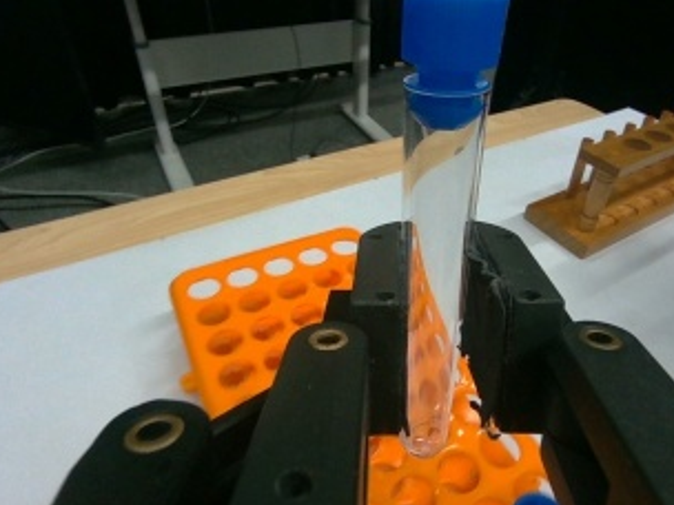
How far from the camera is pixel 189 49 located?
1.609 m

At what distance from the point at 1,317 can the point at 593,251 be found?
43.2 centimetres

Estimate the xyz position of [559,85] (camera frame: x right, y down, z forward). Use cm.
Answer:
(65.8, -49.6, 135.2)

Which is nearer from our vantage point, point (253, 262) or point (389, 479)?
point (389, 479)

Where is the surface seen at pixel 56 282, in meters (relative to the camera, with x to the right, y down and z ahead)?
(-0.198, 0.021, 0.365)

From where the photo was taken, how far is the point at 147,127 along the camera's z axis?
6.473ft

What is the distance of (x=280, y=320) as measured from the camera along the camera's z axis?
26.7 centimetres

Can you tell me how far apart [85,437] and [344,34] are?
1.784 meters

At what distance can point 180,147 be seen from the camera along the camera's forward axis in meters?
1.835

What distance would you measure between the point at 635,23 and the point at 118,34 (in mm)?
1760

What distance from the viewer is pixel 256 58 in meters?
1.720

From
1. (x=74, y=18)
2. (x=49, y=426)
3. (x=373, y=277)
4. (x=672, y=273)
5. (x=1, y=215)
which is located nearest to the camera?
(x=373, y=277)

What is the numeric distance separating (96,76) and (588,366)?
222.5 cm

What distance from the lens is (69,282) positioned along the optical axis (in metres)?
0.365

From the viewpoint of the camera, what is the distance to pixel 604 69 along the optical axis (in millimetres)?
1188

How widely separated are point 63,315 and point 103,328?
1.28 inches

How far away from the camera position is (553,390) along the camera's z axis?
0.072m

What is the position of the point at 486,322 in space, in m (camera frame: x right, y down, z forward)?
(0.026, 0.012, 0.080)

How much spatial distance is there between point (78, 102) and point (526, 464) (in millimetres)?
1640

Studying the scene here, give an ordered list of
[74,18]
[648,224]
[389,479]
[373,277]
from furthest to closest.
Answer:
[74,18] > [648,224] > [389,479] > [373,277]

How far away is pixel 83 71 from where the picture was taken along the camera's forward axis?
1447mm

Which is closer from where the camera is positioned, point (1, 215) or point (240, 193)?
point (240, 193)
